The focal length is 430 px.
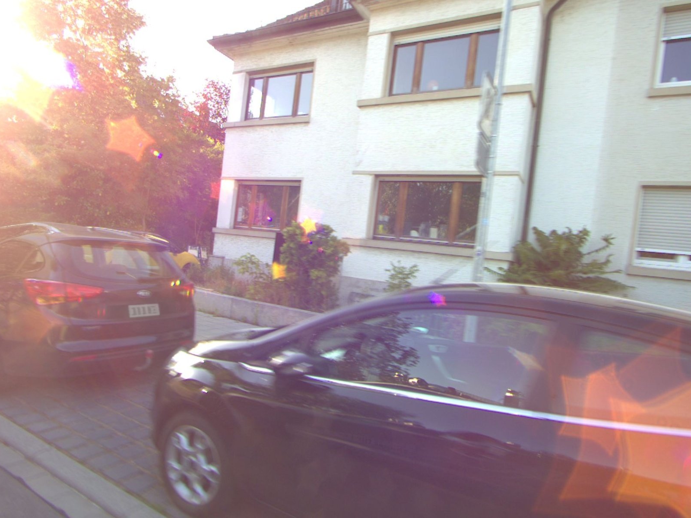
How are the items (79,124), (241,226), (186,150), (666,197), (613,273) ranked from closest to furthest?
(613,273) < (666,197) < (241,226) < (79,124) < (186,150)

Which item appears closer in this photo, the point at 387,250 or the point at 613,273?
the point at 613,273

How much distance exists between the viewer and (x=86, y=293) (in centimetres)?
365

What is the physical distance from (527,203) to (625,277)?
6.98ft

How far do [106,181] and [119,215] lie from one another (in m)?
1.31

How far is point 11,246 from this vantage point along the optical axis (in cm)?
396

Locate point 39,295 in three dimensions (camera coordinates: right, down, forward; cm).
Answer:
(-248, 29, 350)

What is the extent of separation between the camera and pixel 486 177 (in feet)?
18.2

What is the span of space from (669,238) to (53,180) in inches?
651

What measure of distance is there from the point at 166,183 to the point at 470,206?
1078cm

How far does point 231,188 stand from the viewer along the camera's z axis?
12.5 m

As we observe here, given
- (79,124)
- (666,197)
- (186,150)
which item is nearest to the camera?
(666,197)

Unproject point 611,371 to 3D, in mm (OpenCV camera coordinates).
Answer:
(1668, 675, 2622)

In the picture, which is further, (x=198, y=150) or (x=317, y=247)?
(x=198, y=150)

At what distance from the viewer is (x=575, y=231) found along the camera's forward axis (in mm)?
7940

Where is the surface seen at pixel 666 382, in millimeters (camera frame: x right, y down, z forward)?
(1883, 699, 2453)

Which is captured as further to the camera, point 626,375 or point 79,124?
point 79,124

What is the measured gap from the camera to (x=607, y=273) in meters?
6.92

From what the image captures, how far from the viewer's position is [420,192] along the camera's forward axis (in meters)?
13.4

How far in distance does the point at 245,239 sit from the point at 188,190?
6821 millimetres

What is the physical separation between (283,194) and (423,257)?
15.5 feet

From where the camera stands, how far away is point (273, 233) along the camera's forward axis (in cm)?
1156

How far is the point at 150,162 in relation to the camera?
15132mm
